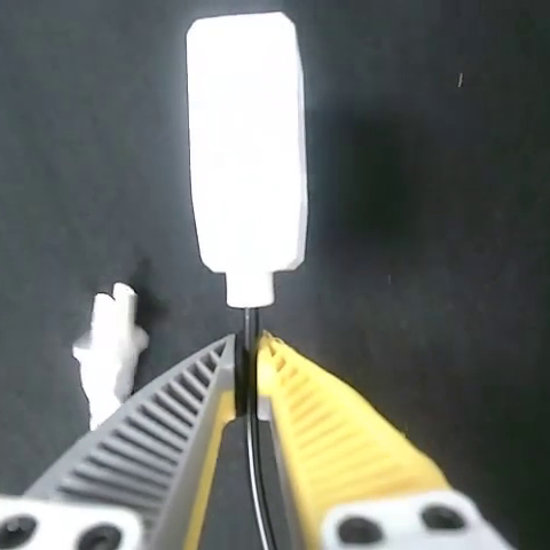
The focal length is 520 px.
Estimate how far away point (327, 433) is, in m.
0.10
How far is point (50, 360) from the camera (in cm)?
16.8
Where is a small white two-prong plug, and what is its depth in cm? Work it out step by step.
Location: (110, 351)
Opposite edges: (89, 405), (130, 287)
Span in the image = sqrt((130 - 89)^2 + (405 - 287)^2) = 125 px
Physical span ≈ 3.7 cm
Distance = focal length * physical span / span in the image = 520 * 3.7 / 125 = 15.4 cm
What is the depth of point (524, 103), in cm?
13.8
